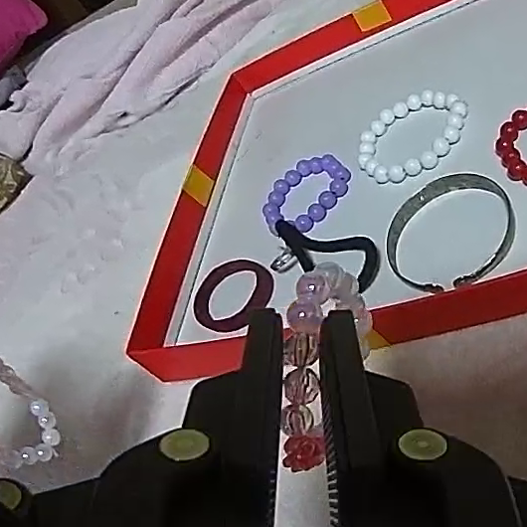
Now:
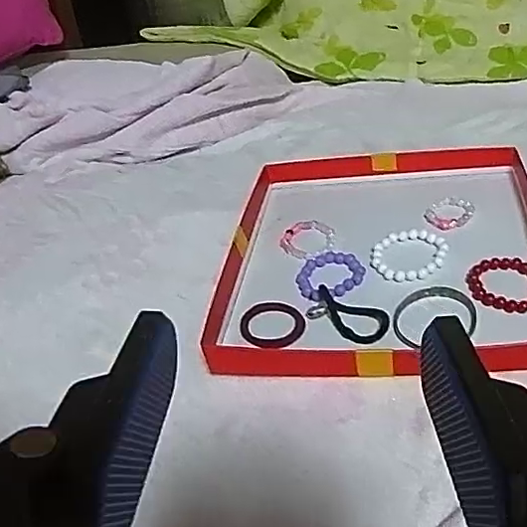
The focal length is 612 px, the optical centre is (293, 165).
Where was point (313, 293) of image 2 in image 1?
[279, 233]
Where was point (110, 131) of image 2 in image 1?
[103, 96]
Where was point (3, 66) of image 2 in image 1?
[3, 71]
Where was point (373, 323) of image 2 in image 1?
[358, 260]
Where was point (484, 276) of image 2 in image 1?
[522, 139]
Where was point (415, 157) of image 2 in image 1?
out of view
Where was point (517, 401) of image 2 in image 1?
on the gripper
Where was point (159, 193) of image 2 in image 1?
[145, 148]
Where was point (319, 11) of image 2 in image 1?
out of view
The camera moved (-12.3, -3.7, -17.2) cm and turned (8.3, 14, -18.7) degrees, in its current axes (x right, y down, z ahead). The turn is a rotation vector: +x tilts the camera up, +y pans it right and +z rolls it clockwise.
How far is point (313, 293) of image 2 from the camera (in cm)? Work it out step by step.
Match in image 1: (279, 233)
Lens distortion: small
Without the rotation = (279, 233) rotated by (-8.3, -14, 18.7) degrees = (87, 294)
Parallax in x = 87 - 313 = -226 px
Pixels from centre = 87 - 293 = -206 px
Depth = (focal length * move right - pixels from centre * move ahead) / parallax = (612 * (-12.3) - (-206) * (-17.2)) / (-226) = (-7527.6 - 3543.2) / (-226) = -11070.8 / (-226) = 49.0 cm
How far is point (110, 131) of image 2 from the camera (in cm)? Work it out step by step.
Match in image 1: (103, 96)
Lens distortion: too large to triangulate
Estimated depth: about 84.5 cm
